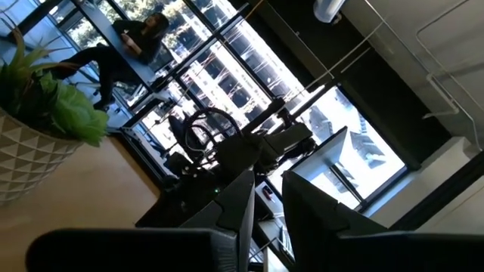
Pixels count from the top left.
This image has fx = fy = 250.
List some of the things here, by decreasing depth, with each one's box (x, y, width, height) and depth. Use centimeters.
- white geometric planter: [0, 109, 82, 97], 27.7 cm
- green succulent plant: [0, 19, 108, 128], 26.6 cm

